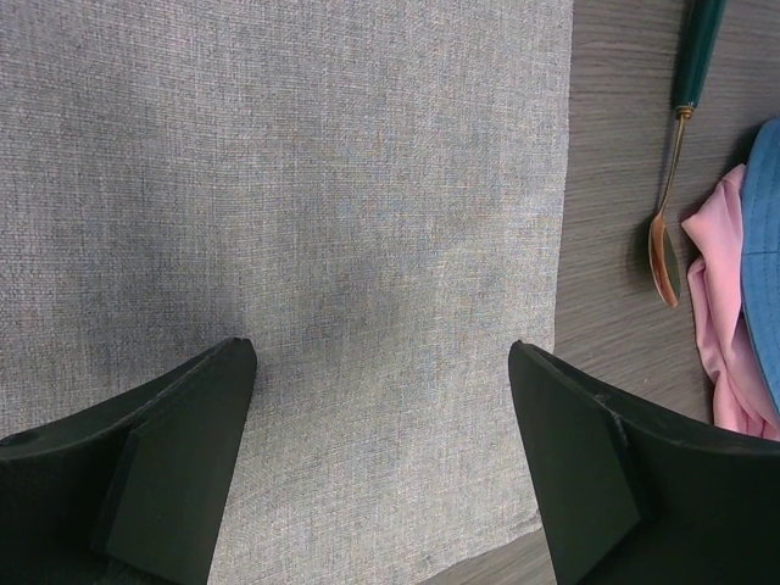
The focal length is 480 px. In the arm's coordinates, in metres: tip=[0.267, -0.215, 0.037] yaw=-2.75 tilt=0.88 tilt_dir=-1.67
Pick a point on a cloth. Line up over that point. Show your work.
Cloth: pixel (744, 407)
Where the gripper would land: (345, 338)
Offset right in the picture ≈ 0.266 m
Offset up in the picture ≈ -0.070 m
Picture right, in the arm's axes = (cos(yaw), sin(yaw)) = (cos(-2.75), sin(-2.75)) = (-0.924, -0.382)
Picture up, in the arm's axes = (-sin(yaw), cos(yaw)) = (0.382, -0.924)
Move = offset right * picture right + offset up * picture up = 0.266 * (-0.924, -0.382) + (-0.070) * (0.382, -0.924) = (-0.273, -0.037) m
Goal = tip + move = (0.267, -0.215) + (-0.273, -0.037) = (-0.006, -0.252) m
Distance to move = sqrt((-0.273)^2 + (-0.037)^2) = 0.275 m
Lined up already (within 0.02 m)? 0.275 >= 0.02, so no
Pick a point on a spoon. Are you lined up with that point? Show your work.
Spoon: pixel (686, 78)
Where the gripper would land: (345, 338)
Offset right in the picture ≈ 0.184 m
Offset up in the picture ≈ 0.116 m
Picture right, in the arm's axes = (cos(yaw), sin(yaw)) = (cos(-2.75), sin(-2.75)) = (-0.924, -0.382)
Picture up, in the arm's axes = (-sin(yaw), cos(yaw)) = (0.382, -0.924)
Move = offset right * picture right + offset up * picture up = 0.184 * (-0.924, -0.382) + 0.116 * (0.382, -0.924) = (-0.126, -0.177) m
Goal = tip + move = (0.267, -0.215) + (-0.126, -0.177) = (0.141, -0.392) m
Distance to move = sqrt((-0.126)^2 + (-0.177)^2) = 0.217 m
Lined up (within 0.02 m)? 0.217 >= 0.02, so no
